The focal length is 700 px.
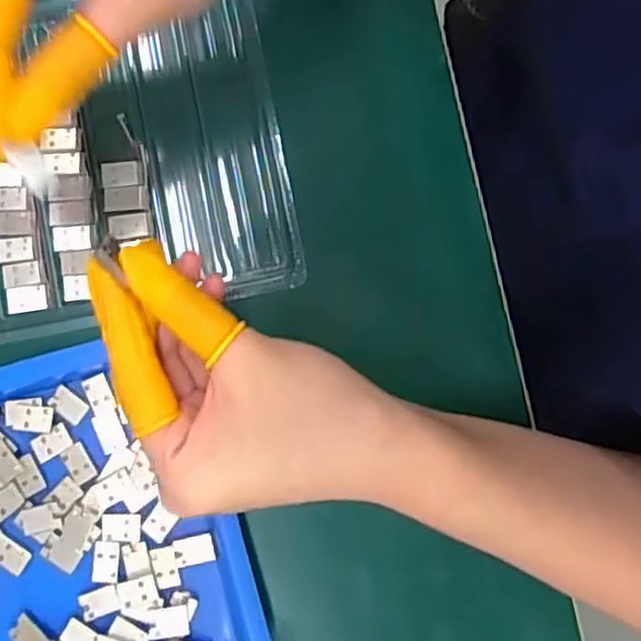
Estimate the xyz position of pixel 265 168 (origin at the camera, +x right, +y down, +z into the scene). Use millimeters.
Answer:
(-29, -79, 346)

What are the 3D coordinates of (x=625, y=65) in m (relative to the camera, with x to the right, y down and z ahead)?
(0.106, -0.092, 0.255)

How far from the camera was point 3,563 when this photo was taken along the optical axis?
32.4cm

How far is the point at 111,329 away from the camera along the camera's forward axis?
241 mm

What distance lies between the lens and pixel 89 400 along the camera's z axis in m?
0.33

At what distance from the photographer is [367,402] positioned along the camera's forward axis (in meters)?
0.25

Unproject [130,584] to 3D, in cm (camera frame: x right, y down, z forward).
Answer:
(-9.0, 11.8, 33.2)

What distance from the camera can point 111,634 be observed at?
0.33m

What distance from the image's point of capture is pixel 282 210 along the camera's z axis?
0.35 m

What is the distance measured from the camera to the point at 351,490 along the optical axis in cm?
25.5

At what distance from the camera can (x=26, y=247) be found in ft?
1.05

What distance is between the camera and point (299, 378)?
0.795ft
